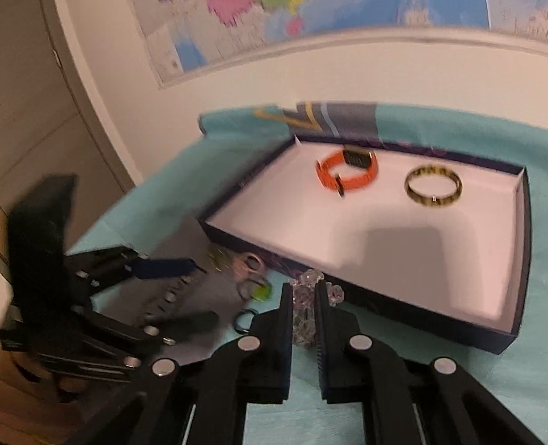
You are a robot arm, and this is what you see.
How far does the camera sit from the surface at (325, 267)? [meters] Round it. 0.22 meters
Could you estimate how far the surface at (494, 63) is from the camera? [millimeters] 201 millimeters
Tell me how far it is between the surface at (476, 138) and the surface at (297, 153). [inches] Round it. 10 inches
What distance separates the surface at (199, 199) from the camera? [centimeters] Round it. 38 centimeters
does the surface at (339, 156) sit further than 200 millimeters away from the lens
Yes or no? Yes
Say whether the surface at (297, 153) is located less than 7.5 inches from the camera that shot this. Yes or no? No
